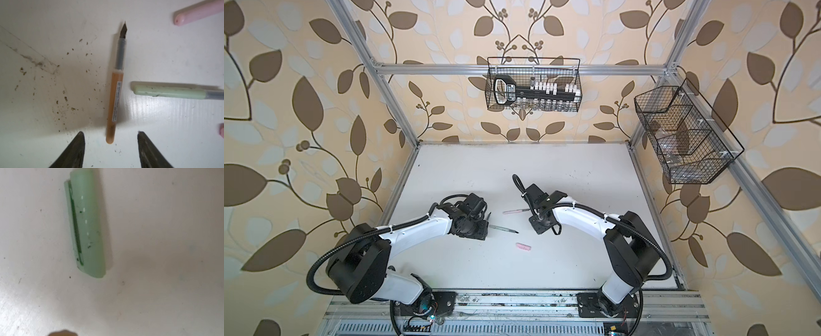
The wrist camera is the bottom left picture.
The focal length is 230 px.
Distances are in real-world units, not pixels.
Please determine how far apart the spot at pixel (188, 317) and the spot at pixel (48, 318) are. A rough figure will do. Tell me briefly.
About 4 in, straight-line.

For this photo, is the spot at pixel (193, 312) or the spot at pixel (48, 318) closer to the camera? Tell me briefly.
The spot at pixel (48, 318) sits closer.

Camera distance of the spot at pixel (38, 271)? A rough figure will do. Tell me briefly.
About 5 in.

how far is the spot at pixel (190, 309) from the spot at pixel (45, 180) in real life
A rough figure will do. Tell me briefly.
Estimated: 5 in.

Camera-to-spot at pixel (110, 188) range? A rough figure will do. Tell me briefly.
Somewhere near 5 in.

please estimate depth for the spot at pixel (45, 180)
A rough figure will do. Tell me briefly.
That's 5 in.

Give me the range from the camera to the spot at pixel (190, 309). A rough figure will do. Tell me briefly.
Maybe 7 in.

